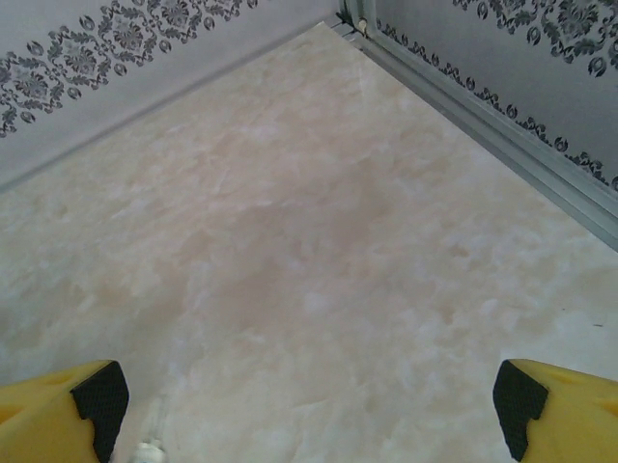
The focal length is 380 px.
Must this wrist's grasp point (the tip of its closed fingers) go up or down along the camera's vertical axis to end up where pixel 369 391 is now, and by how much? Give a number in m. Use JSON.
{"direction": "down", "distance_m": 0.062}

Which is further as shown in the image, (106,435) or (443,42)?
(443,42)

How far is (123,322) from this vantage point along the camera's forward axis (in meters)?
0.306

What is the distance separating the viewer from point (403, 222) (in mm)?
296

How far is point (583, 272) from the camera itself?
245 mm

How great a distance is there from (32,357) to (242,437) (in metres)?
0.200

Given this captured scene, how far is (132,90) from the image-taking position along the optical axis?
0.467 metres

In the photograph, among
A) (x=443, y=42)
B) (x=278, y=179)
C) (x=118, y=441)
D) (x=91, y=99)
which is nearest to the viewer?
(x=118, y=441)

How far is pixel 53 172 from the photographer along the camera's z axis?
438 mm

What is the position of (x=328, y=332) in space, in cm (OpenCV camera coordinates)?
(1.4, 6.7, 26.4)

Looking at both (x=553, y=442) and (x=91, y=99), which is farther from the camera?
(x=91, y=99)

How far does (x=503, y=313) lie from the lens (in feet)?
0.798

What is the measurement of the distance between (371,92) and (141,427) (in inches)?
13.96

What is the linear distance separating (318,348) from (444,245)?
11.8 centimetres

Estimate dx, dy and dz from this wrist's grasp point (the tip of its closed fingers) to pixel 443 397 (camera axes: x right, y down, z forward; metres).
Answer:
(0.080, 0.062, 0.132)

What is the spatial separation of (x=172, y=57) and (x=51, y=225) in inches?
9.52

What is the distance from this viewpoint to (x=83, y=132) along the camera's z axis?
46.9 centimetres

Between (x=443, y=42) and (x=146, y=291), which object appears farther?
(x=443, y=42)

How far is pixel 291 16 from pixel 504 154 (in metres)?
0.334

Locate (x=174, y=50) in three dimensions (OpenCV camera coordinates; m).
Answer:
(-0.164, -0.225, 0.458)

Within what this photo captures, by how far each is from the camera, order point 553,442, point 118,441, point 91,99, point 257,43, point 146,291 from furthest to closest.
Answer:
point 257,43 → point 91,99 → point 146,291 → point 118,441 → point 553,442

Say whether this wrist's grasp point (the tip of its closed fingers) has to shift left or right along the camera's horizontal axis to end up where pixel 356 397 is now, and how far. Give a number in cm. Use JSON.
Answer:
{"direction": "right", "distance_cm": 2.9}

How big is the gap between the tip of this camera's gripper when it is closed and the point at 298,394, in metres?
0.167

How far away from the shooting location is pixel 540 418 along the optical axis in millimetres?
76

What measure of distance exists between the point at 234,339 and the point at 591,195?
294mm

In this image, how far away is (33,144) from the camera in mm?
455

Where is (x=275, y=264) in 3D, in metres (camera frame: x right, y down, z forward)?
(-0.027, 0.023, 0.302)
